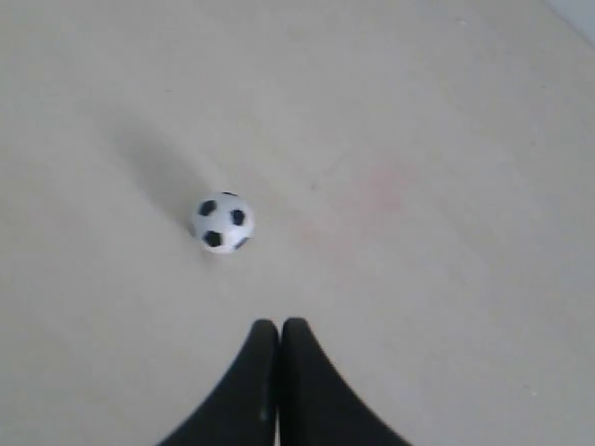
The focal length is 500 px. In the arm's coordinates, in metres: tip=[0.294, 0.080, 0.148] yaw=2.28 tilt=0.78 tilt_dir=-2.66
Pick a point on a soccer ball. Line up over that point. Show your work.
Soccer ball: pixel (222, 219)
Spot straight below the gripper: (209, 396)
Gap right in the image ~ -0.003 m
Gap up in the image ~ 0.088 m
Image right, in the arm's axes = (cos(yaw), sin(yaw)) = (cos(2.28), sin(2.28)) = (-0.651, 0.759)
Image up, in the arm's axes = (-sin(yaw), cos(yaw)) = (-0.759, -0.651)
Move = gap right * image right + gap up * image up = -0.003 * (-0.651, 0.759) + 0.088 * (-0.759, -0.651) = (-0.065, -0.060) m
Target = tip + move = (0.294, 0.080) + (-0.065, -0.060) = (0.229, 0.020) m
Distance to move = sqrt((-0.065)**2 + (-0.060)**2) = 0.088 m
Lined up before moving (within 0.02 m)? 0.088 >= 0.02, so no
